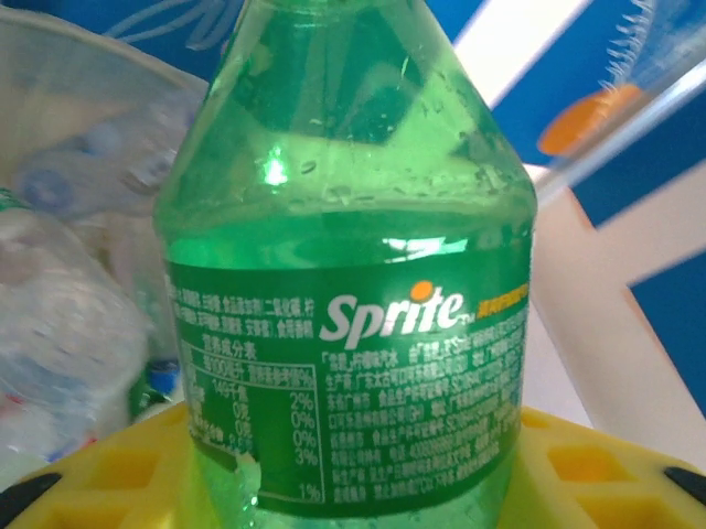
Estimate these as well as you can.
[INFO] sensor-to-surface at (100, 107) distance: 28 cm.
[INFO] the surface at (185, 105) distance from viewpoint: 26 cm.
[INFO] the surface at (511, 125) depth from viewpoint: 66 cm.
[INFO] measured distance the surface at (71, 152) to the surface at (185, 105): 11 cm.
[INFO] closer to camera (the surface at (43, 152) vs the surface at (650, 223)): The surface at (43, 152).
